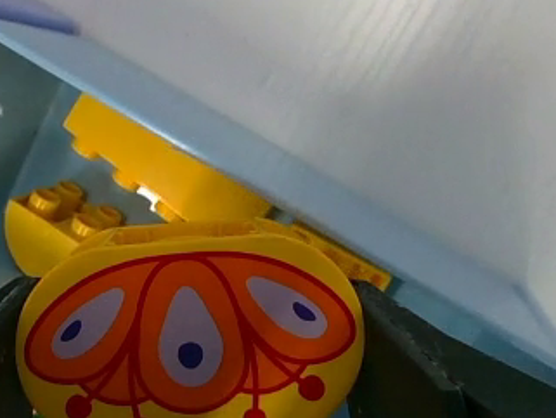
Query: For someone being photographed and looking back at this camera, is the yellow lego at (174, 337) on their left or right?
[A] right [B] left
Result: A
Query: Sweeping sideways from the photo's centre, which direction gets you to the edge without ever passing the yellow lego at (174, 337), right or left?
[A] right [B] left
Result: A
